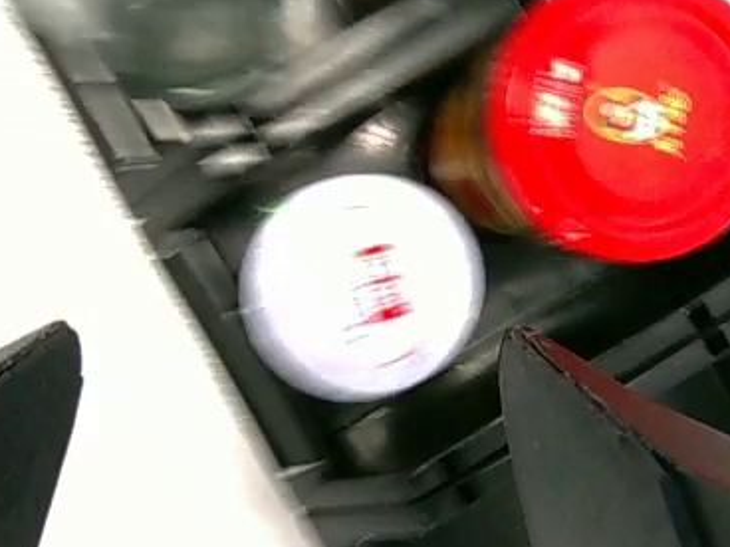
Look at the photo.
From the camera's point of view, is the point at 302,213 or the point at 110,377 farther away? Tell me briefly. That would be the point at 110,377.
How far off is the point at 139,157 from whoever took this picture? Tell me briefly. I'd say 10.2 inches.
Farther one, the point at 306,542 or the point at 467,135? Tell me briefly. The point at 306,542 is more distant.
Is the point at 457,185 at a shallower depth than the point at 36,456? No.
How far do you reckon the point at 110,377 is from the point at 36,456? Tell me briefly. Just about 7.4 inches.
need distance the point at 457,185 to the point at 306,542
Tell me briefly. Straight line: 6.4 inches.
